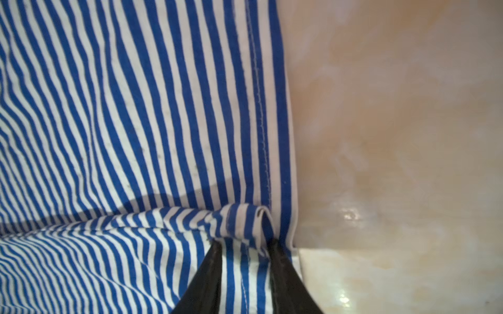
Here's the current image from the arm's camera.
What's the left-right and up-down distance between where the gripper is pointing and the striped cloth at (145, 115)? Report lengths in mm.
Answer:
Left 54 millimetres; up 63 millimetres.
Compute the distance along the gripper's forward axis from the finger tips to the striped cloth. Report lengths in mm.
Answer:
~28 millimetres.
